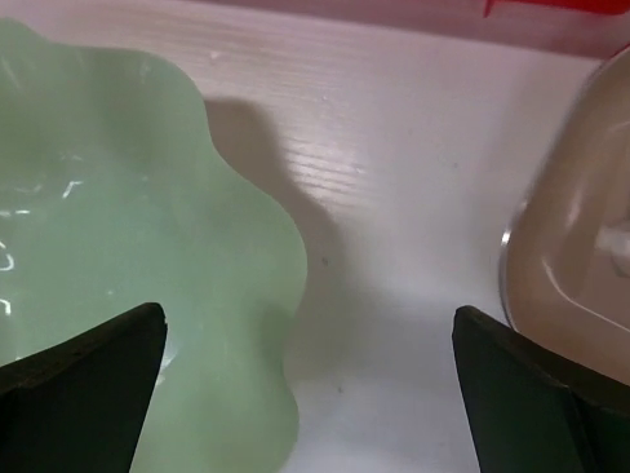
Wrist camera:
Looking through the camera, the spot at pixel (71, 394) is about 96 mm away.
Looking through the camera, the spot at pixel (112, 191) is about 249 mm away.
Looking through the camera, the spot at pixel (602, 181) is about 213 mm away.
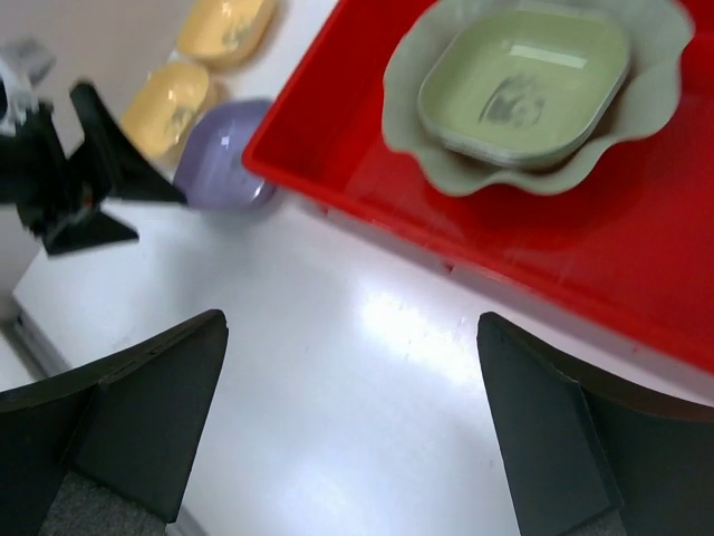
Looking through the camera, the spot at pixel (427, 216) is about 400 mm away.
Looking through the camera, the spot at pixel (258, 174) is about 402 mm away.
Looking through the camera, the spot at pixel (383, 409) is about 360 mm away.
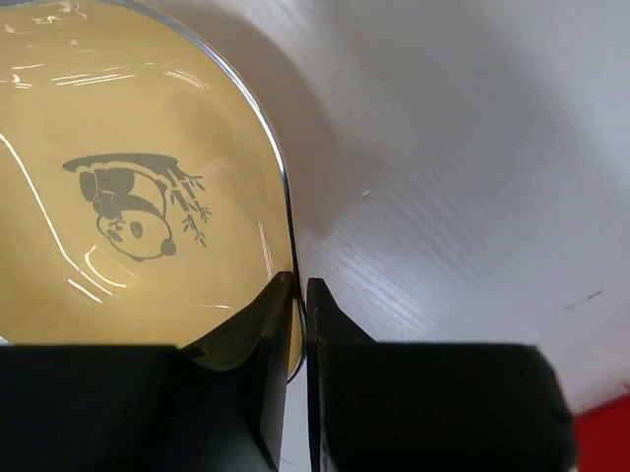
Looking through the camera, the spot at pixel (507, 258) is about 160 mm away.
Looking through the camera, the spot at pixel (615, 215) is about 146 mm away.
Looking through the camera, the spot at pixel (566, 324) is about 176 mm away.
